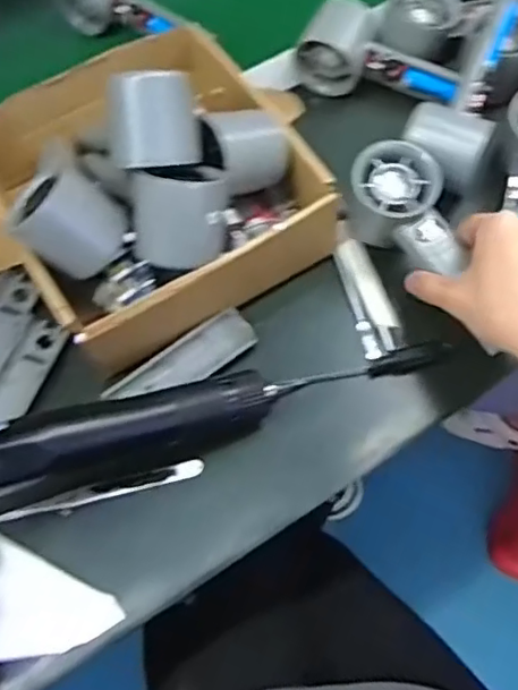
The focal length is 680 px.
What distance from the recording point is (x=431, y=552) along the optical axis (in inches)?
44.46

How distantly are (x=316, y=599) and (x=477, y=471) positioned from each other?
0.61 m

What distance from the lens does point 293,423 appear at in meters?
0.46

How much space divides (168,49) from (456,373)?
0.32 m

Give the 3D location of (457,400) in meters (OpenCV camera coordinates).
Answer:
(0.135, 0.038, 0.461)

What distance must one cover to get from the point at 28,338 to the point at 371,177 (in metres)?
0.26

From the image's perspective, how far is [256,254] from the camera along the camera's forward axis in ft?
1.46

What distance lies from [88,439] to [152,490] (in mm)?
66

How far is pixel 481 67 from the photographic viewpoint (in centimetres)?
48.6

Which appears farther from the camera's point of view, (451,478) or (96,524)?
(451,478)

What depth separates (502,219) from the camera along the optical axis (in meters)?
0.40

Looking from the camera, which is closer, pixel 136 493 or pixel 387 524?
pixel 136 493

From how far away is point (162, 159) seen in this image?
42.8 cm

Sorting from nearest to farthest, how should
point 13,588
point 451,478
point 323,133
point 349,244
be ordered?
point 13,588 → point 349,244 → point 323,133 → point 451,478

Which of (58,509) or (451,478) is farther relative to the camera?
(451,478)

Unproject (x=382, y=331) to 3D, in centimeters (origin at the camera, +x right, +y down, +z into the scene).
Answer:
(8.7, -1.0, 47.8)

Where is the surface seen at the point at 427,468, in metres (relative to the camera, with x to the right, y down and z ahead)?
(0.281, 0.205, 1.131)

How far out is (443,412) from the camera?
0.46 meters

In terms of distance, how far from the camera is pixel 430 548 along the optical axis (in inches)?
44.49

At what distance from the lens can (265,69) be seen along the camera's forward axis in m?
0.56

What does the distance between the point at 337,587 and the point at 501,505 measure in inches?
23.32

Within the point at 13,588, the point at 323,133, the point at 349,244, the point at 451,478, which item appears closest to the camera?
the point at 13,588

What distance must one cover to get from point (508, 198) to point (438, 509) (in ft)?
2.46
